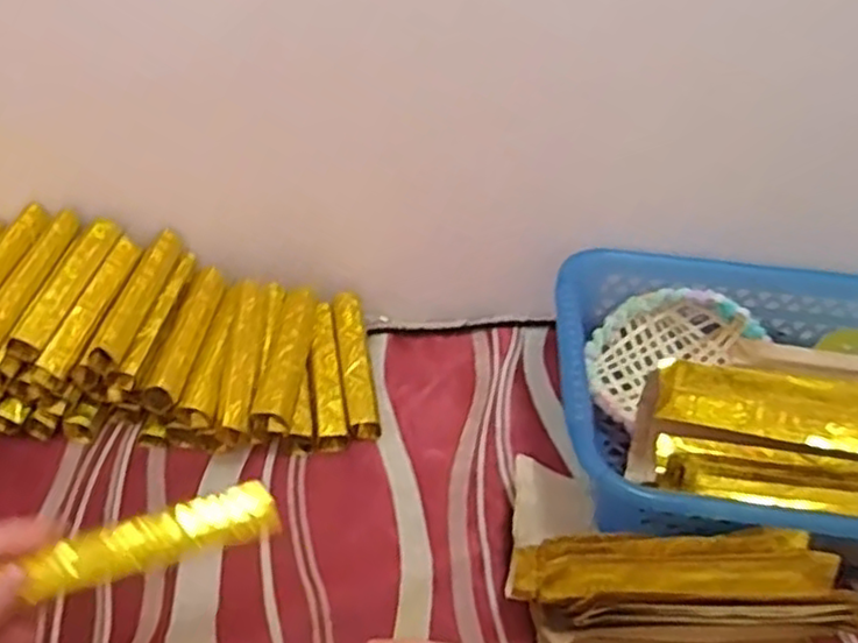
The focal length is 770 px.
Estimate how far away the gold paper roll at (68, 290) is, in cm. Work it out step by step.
Opposite edges: (112, 222), (17, 359)
Real span ~ 12.1 cm
Span in the image = sqrt((112 - 17)**2 + (359 - 222)**2) = 167 px
Depth = focal length * real span / span in the image = 770 * 12.1 / 167 = 55.8 cm
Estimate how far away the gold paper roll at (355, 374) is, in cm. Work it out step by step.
Opposite edges: (344, 293), (367, 439)
Real span ~ 11.5 cm
Span in the image = sqrt((367 - 344)**2 + (439 - 293)**2) = 148 px
Depth = focal length * real span / span in the image = 770 * 11.5 / 148 = 59.8 cm
